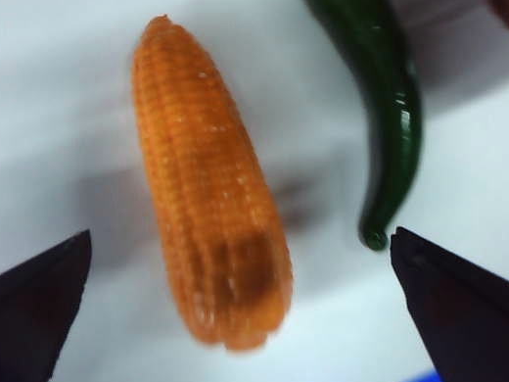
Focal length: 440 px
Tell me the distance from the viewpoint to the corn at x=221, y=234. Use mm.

I'd estimate 163 millimetres.

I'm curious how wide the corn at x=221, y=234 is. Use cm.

The corn at x=221, y=234: about 4.4 centimetres.

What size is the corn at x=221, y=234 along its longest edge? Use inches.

Maybe 5.2 inches.

